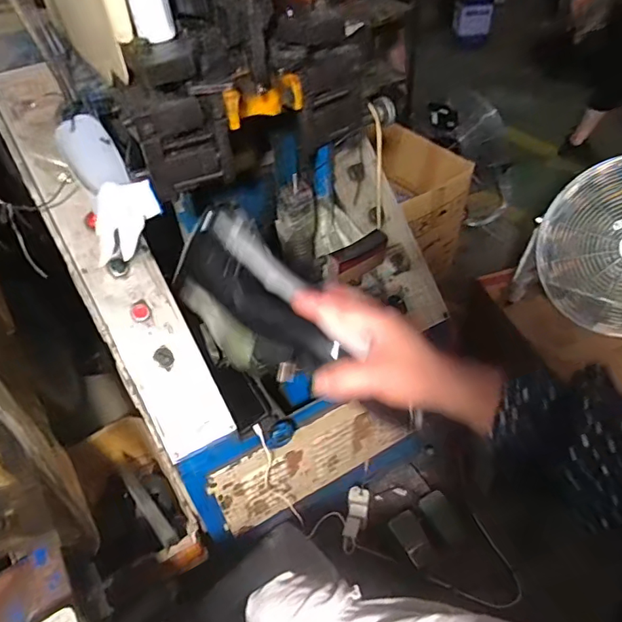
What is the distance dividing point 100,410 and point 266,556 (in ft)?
2.15

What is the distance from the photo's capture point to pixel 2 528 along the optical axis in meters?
0.76

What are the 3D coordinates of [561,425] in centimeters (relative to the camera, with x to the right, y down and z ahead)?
(19.7, 9.1, 38.3)

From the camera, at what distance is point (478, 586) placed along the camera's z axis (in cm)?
125.7

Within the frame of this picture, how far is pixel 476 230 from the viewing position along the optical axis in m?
2.44

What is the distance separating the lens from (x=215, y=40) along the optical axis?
733 mm

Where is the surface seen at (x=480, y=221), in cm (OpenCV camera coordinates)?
(83.1, -43.0, 247.4)

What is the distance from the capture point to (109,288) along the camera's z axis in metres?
0.89

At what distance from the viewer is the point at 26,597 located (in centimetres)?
67.2

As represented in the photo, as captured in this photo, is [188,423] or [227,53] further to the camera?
[188,423]

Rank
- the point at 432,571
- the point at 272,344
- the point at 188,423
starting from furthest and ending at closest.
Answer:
the point at 432,571 → the point at 188,423 → the point at 272,344

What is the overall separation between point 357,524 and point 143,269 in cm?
82.3

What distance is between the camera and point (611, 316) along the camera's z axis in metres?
1.48

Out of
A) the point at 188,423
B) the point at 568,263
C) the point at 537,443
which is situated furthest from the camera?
the point at 568,263

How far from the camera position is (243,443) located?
94.2cm

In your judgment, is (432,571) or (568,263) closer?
(432,571)

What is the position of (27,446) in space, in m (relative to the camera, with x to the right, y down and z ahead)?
(-0.370, 0.178, 0.644)

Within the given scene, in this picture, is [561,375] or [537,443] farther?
[561,375]

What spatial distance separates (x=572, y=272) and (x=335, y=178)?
2.881ft

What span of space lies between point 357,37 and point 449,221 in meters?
0.82

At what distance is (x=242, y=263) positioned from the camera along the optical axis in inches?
18.32

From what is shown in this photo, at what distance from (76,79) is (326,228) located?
48.9 cm

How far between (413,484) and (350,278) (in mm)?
1009
